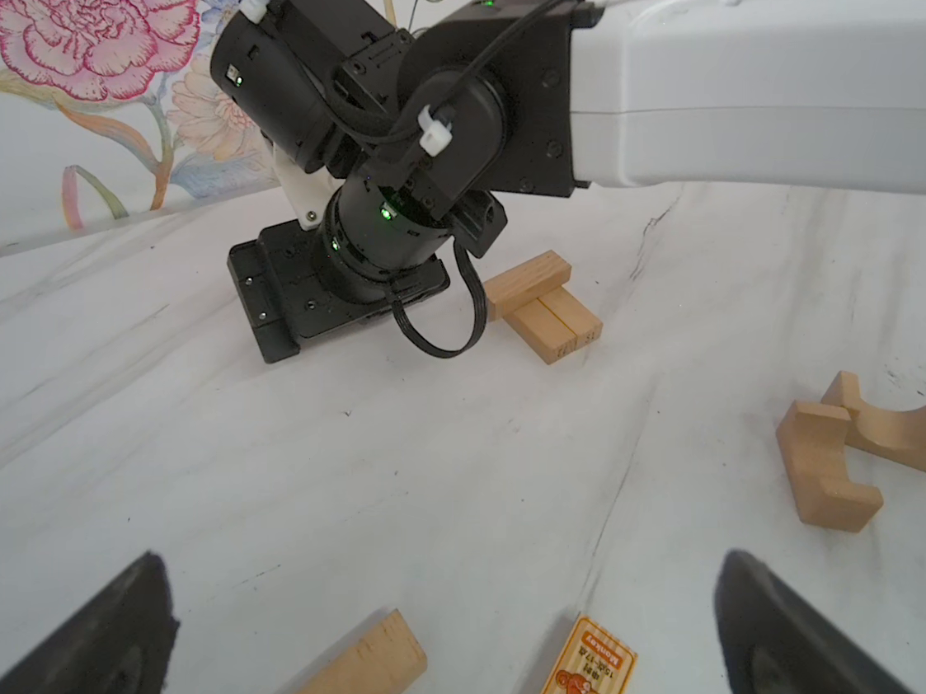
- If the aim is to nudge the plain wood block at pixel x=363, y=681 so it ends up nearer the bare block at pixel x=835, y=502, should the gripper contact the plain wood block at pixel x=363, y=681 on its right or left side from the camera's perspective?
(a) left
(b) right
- a
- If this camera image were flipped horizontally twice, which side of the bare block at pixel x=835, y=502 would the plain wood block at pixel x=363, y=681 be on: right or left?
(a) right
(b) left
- b
